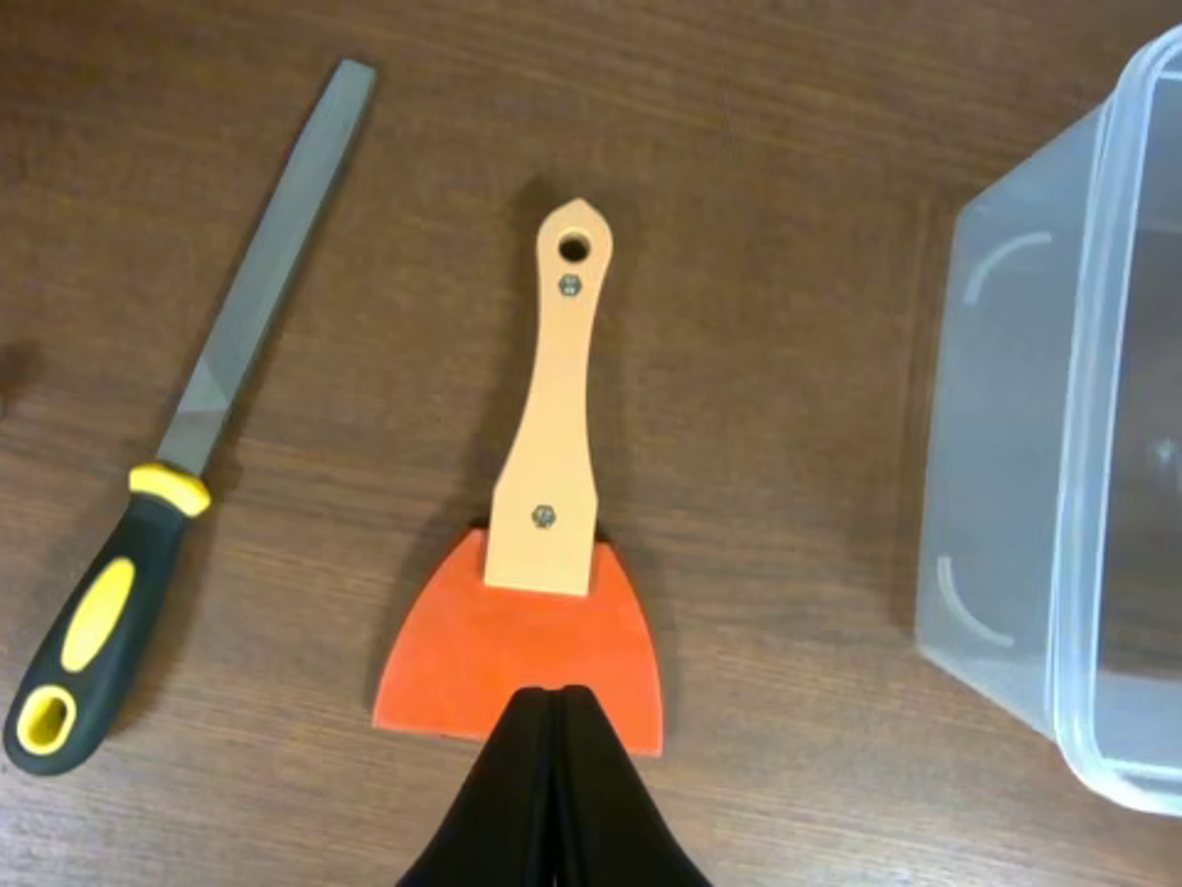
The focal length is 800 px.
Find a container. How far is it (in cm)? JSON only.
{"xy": [1131, 607], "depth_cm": 28.3}
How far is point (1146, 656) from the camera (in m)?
0.283
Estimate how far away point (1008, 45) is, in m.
0.289
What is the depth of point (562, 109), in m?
0.281
